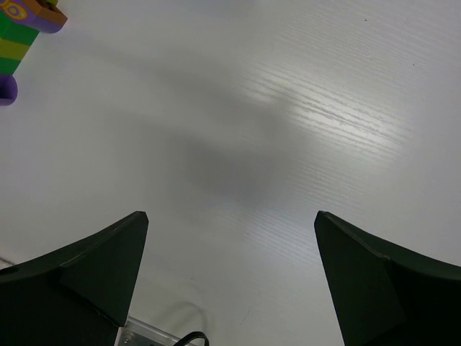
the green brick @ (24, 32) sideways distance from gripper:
left by 0.19m
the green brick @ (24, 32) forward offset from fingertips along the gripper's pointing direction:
0.19m
